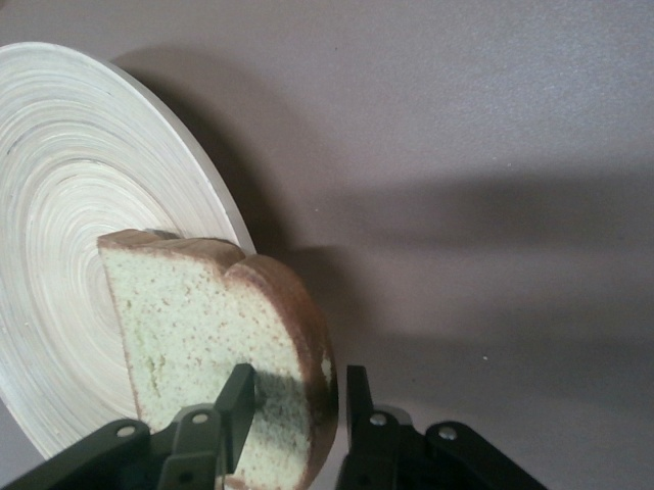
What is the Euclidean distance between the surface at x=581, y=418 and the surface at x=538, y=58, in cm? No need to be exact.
It comes to 14 cm.
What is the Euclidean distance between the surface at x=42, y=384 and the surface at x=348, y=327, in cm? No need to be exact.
It comes to 26 cm.
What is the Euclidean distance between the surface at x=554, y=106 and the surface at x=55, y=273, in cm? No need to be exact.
It comes to 32 cm.
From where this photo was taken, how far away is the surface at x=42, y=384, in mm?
About 304 mm.
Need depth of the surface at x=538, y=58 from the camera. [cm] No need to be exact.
The depth is 14 cm.
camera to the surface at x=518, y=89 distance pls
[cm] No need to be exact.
The depth is 14 cm.
